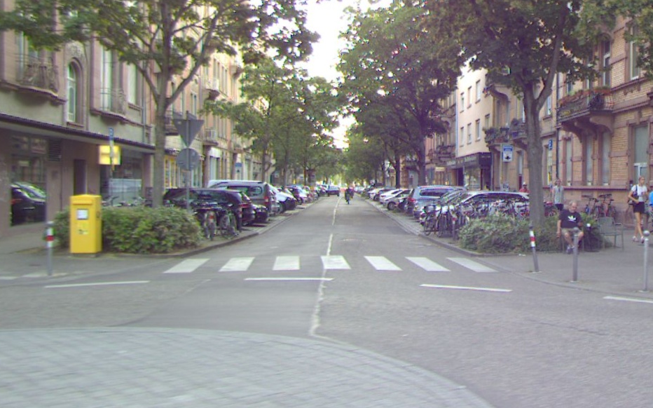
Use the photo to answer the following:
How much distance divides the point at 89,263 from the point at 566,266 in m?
9.41

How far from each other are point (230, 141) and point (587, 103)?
4218 centimetres

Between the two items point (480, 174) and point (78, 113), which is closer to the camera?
point (78, 113)

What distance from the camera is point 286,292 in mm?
9925

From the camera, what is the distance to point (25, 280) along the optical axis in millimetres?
12196

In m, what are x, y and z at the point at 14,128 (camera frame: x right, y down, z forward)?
(-9.05, -2.18, 22.80)

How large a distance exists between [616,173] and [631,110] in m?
2.63

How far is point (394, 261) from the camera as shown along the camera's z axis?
46.7ft

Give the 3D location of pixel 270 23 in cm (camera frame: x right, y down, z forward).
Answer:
(-146, -476, 1947)

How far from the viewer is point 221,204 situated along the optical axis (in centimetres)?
2184

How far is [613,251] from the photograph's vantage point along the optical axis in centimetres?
1471

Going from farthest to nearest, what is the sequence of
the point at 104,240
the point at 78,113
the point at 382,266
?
1. the point at 78,113
2. the point at 104,240
3. the point at 382,266

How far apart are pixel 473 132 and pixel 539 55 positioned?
3564 cm

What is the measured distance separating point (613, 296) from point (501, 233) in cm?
816

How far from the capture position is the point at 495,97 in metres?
45.4

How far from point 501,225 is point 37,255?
10.4 meters

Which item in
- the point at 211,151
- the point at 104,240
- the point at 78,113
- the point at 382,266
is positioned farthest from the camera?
the point at 211,151

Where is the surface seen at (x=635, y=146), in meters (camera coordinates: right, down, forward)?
(11.07, -1.98, 23.28)

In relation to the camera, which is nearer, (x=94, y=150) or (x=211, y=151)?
(x=94, y=150)

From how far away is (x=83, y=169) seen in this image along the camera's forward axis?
28.2 meters

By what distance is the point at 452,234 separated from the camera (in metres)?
21.2

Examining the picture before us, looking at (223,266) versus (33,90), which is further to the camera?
(33,90)

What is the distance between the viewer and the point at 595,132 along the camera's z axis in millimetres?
26540
